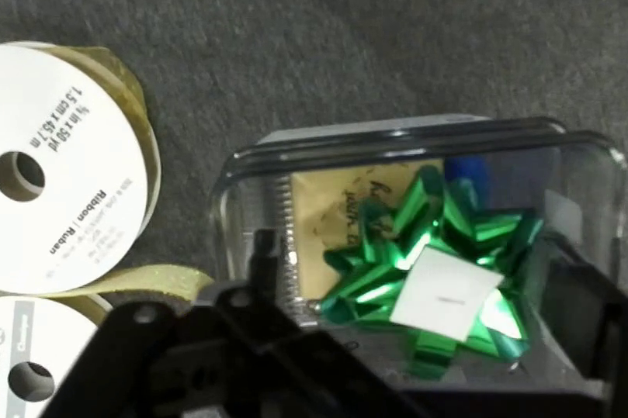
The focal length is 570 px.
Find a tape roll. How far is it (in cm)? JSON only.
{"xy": [9, 107], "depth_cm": 20.9}
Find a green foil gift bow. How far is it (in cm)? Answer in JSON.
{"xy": [485, 244], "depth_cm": 16.0}
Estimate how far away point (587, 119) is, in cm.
23.3
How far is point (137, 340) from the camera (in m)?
0.10
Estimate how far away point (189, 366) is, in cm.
11.1
